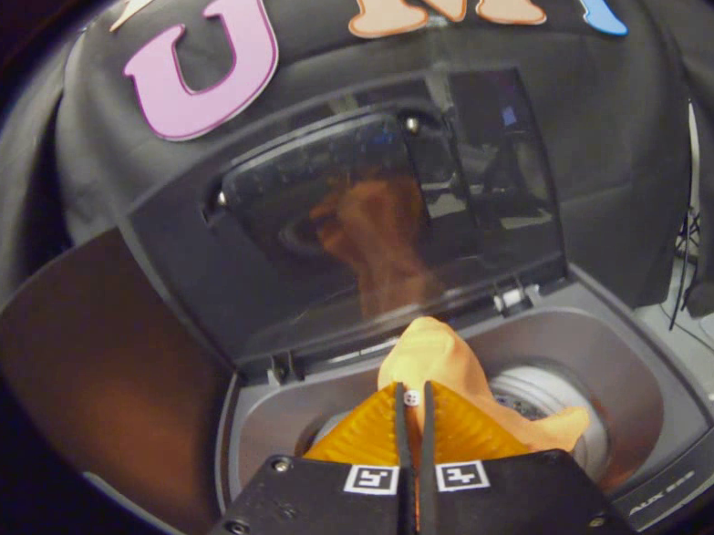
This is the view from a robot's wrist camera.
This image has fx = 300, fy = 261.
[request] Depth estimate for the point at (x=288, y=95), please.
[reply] 33.7 centimeters
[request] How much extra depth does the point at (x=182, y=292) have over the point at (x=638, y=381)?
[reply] 11.9 centimeters
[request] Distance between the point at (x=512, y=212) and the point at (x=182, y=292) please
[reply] 29.2 centimeters
